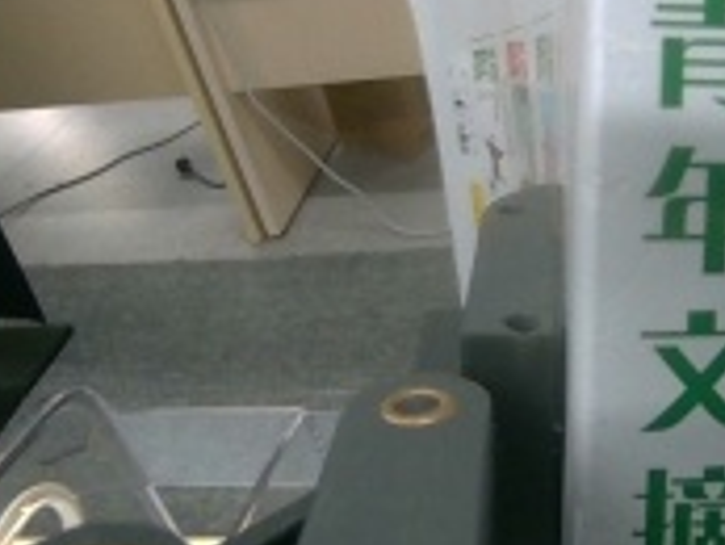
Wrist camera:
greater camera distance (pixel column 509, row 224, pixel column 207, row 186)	Pixel column 207, row 186
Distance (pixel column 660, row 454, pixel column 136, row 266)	192.0 centimeters
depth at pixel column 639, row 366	7.1 centimeters
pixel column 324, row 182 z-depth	200.5 centimeters
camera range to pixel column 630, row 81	6.5 centimeters
